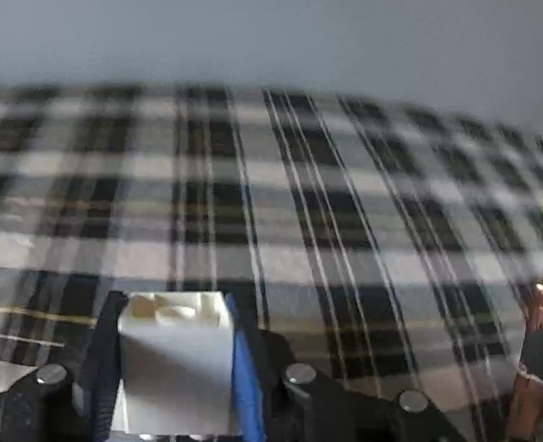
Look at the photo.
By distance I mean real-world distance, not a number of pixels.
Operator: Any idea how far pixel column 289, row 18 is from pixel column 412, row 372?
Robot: 26.3 cm.
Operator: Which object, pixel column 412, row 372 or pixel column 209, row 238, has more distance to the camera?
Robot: Pixel column 209, row 238.
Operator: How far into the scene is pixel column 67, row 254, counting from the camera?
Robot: 16.3 cm.
